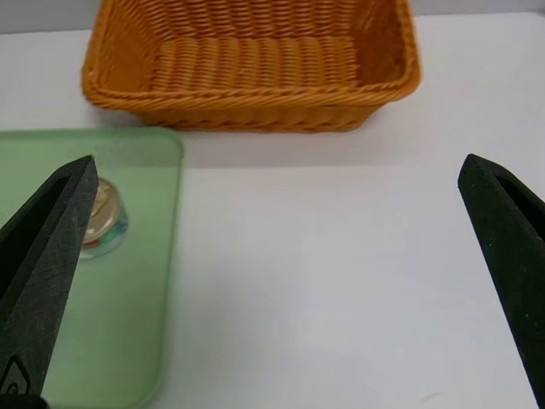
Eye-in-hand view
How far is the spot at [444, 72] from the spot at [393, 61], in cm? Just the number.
11.3

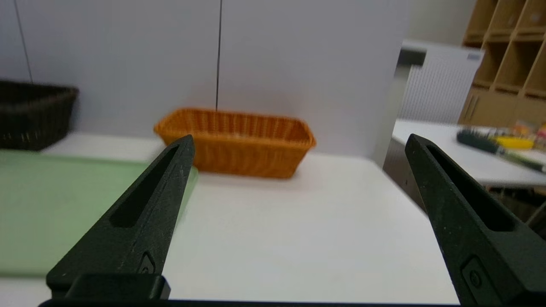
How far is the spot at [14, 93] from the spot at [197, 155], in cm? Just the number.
45.4

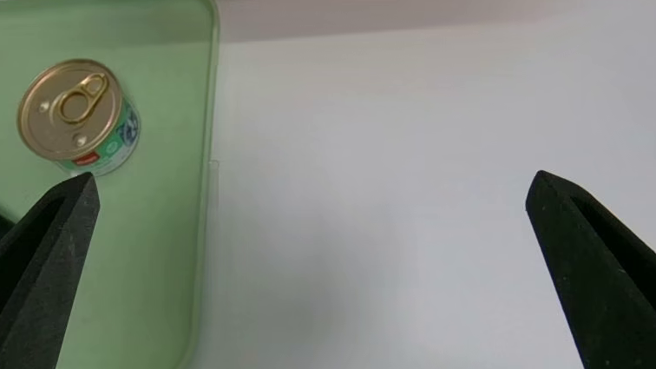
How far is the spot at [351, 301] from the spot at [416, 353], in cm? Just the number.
4.2

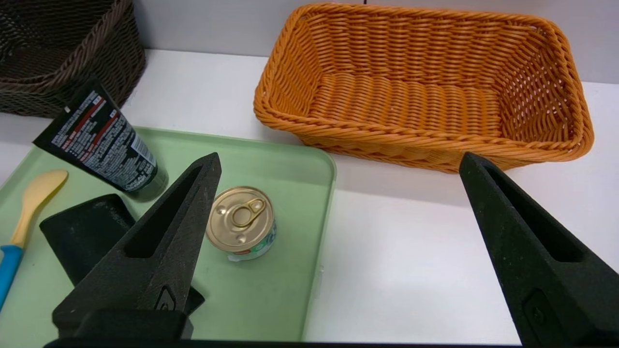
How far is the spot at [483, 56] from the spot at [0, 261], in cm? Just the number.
57.7

